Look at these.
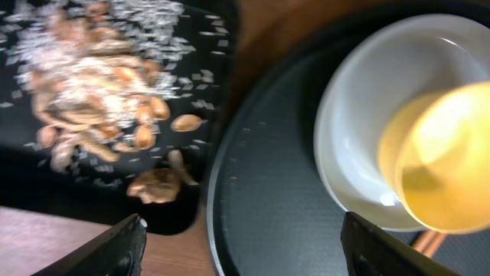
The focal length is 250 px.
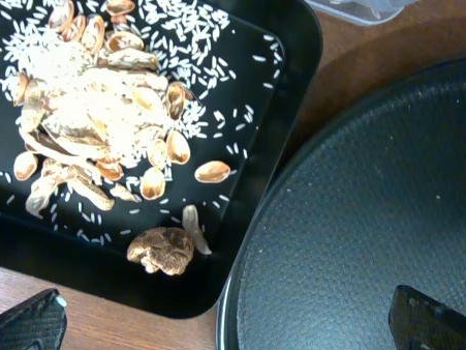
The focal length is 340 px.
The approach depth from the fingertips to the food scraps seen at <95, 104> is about 4.8 inches.
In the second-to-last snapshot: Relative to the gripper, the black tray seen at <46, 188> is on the left.
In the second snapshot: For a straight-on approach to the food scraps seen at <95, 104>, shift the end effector 3.0 inches to the left and 1.2 inches up.
